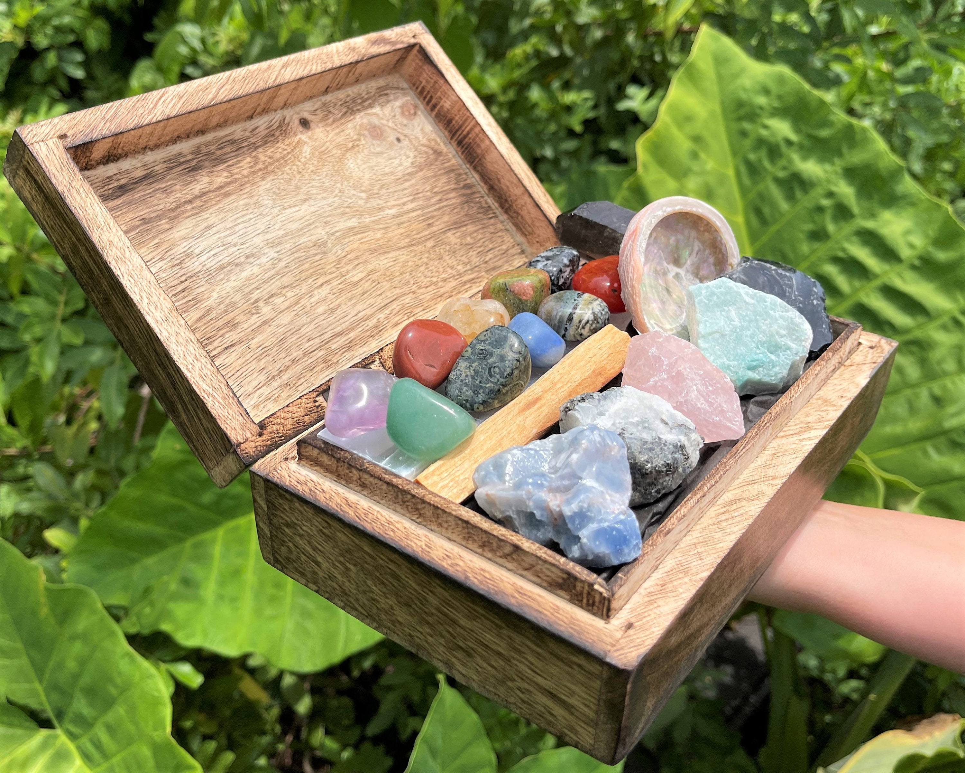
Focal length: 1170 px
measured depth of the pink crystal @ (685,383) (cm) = 42.7
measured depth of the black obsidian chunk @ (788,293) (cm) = 46.6
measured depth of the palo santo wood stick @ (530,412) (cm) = 42.9
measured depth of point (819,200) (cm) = 60.3
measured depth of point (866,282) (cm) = 59.9
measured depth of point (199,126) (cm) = 45.1
